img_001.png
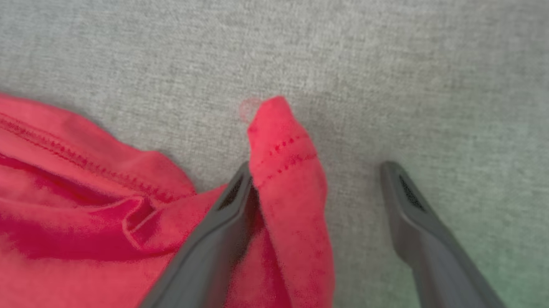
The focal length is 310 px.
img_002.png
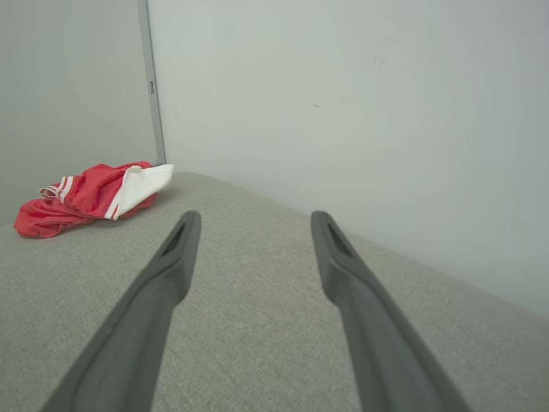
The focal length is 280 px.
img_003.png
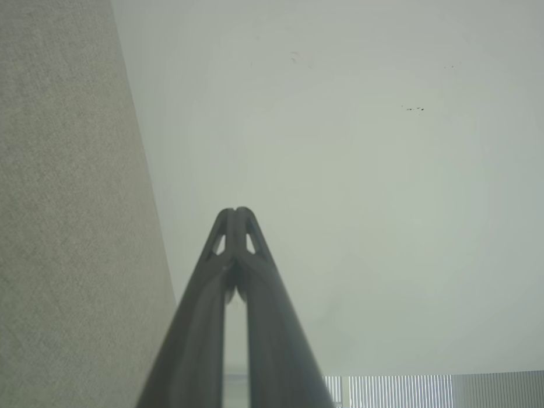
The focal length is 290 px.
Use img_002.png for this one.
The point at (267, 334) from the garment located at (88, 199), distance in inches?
The distance is about 12.9 inches.

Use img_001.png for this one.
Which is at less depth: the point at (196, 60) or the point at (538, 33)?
That's the point at (538, 33).

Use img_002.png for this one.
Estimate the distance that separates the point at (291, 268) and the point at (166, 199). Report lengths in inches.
11.0 inches

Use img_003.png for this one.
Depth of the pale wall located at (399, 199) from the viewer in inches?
30.1 inches.

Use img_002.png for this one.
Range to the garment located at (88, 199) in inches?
The depth is 15.6 inches.

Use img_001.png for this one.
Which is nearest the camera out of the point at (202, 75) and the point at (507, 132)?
The point at (507, 132) is nearer.

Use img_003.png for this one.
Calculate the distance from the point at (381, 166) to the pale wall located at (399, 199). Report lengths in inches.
Around 4.8 inches.

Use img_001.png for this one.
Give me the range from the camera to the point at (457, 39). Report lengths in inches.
Depth: 3.8 inches.

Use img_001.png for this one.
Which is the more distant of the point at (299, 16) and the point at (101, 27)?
The more distant is the point at (101, 27).

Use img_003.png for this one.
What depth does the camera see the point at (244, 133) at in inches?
It's about 23.9 inches away.

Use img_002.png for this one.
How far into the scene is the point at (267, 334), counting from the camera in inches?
It's about 10.7 inches away.

